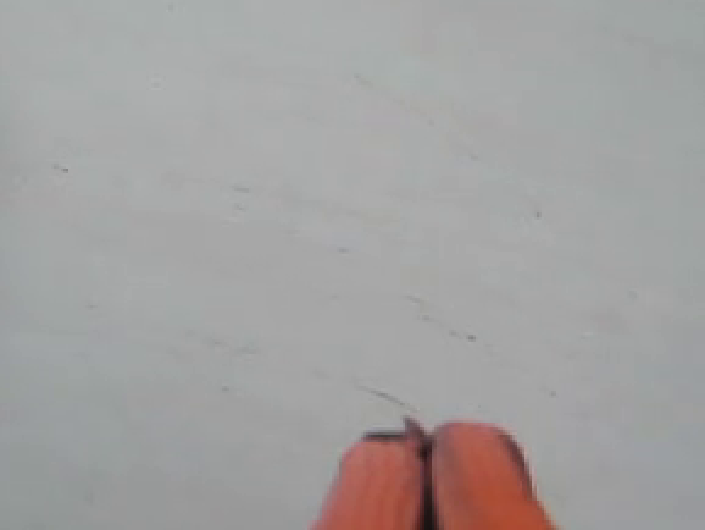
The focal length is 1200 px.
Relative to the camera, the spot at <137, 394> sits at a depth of 41.4 cm.
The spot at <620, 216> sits 47.7 cm from the camera.
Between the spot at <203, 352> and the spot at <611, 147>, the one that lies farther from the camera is the spot at <611, 147>.
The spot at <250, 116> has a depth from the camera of 48.8 cm.
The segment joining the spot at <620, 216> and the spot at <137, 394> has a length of 20.0 cm.
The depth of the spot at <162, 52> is 50.3 cm.
